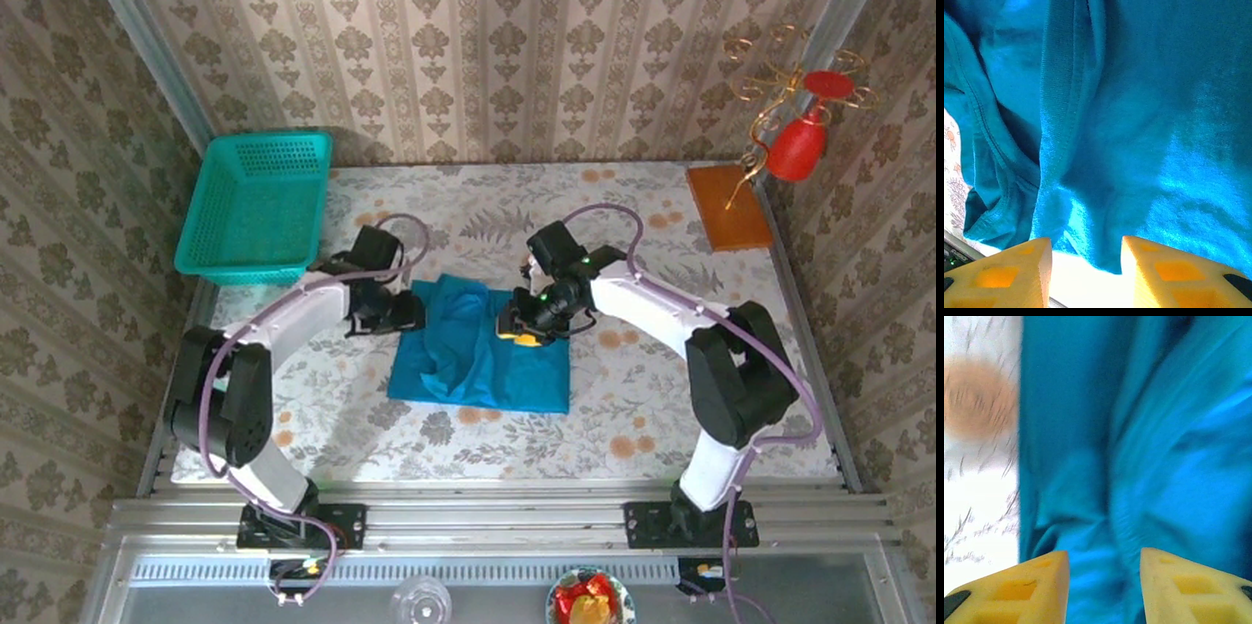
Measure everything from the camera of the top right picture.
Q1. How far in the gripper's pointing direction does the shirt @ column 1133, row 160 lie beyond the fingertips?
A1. 57mm

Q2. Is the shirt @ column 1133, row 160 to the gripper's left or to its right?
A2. right

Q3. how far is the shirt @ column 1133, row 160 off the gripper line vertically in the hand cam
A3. up: 8mm

